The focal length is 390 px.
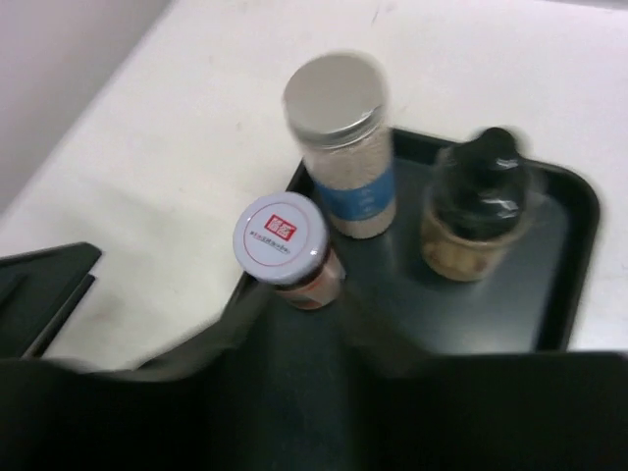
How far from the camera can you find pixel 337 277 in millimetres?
300

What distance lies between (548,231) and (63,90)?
0.601 meters

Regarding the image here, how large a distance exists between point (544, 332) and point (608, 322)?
4.5 centimetres

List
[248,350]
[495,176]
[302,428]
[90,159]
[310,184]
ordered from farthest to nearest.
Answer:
[90,159], [310,184], [302,428], [495,176], [248,350]

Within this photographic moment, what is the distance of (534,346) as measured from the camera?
0.905 feet

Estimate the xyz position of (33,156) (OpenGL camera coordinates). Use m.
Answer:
(-0.380, 0.111, -0.514)

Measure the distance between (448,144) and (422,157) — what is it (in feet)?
0.087

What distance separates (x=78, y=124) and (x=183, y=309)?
0.313 meters

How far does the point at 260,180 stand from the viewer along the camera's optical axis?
387 millimetres

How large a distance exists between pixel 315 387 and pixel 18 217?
40.9 cm

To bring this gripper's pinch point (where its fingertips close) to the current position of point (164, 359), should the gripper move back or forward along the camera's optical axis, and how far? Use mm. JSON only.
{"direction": "back", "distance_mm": 73}

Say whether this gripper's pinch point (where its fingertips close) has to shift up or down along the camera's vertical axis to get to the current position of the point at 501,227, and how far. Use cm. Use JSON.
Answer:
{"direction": "up", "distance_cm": 2.6}

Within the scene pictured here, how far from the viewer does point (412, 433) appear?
4.1 cm

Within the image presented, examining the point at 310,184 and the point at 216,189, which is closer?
the point at 310,184

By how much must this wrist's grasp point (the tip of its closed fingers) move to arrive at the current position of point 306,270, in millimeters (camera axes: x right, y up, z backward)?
(-1, -1, -96)

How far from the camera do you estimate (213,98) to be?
0.447m

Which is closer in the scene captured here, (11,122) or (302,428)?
(302,428)

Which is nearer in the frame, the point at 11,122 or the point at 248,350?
the point at 248,350

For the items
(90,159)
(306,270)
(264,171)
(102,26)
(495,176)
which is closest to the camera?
(495,176)

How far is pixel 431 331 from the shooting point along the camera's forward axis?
0.974ft

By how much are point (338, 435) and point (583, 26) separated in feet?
1.422

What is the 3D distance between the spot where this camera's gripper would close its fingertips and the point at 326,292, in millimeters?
152

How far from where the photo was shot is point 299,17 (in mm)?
466

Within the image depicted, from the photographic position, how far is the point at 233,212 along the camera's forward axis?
38.0cm

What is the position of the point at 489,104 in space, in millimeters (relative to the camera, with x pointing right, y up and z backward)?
(163, 126, -359)

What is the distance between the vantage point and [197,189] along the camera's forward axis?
40.1cm

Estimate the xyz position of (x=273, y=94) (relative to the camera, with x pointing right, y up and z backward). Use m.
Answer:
(-0.047, 0.160, -0.426)
